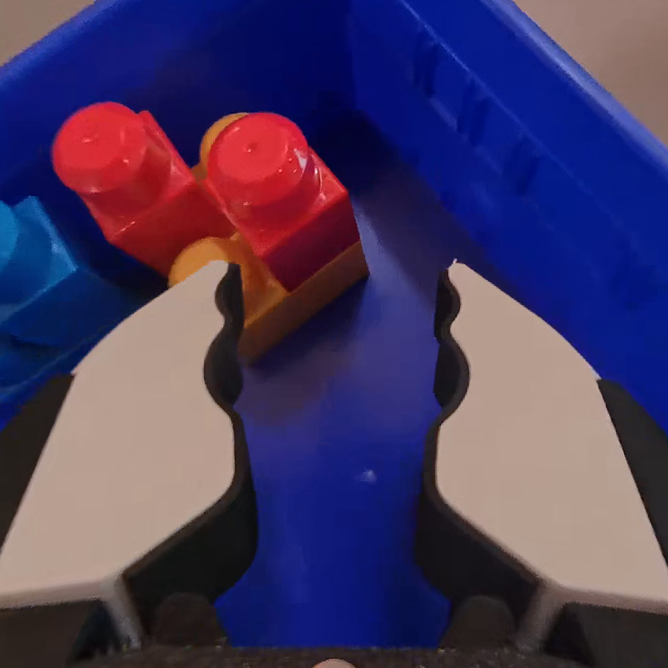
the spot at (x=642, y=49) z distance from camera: 9.2 inches
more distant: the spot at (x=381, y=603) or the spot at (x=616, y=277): the spot at (x=381, y=603)
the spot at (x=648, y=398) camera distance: 7.3 inches
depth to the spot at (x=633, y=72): 9.1 inches
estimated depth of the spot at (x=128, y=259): 8.0 inches
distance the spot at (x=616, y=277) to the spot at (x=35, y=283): 6.5 inches
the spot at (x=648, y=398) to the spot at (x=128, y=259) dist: 7.3 inches
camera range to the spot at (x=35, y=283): 6.4 inches
